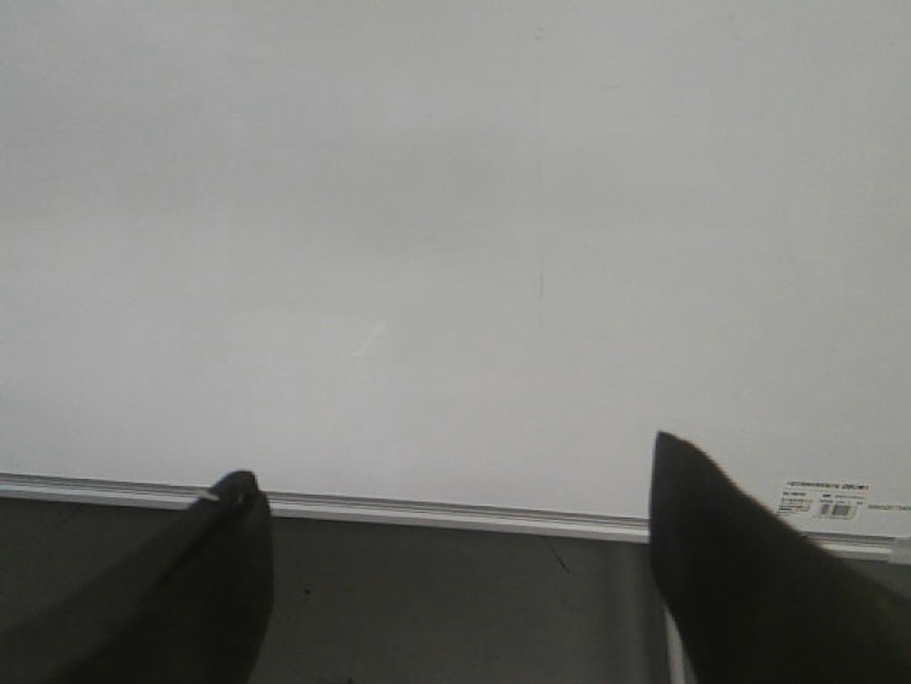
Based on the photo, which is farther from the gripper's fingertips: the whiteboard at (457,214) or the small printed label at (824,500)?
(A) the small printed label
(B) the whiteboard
(A) the small printed label
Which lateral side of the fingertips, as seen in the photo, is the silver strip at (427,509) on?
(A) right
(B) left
(B) left
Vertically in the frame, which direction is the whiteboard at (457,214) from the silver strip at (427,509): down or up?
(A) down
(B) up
(B) up
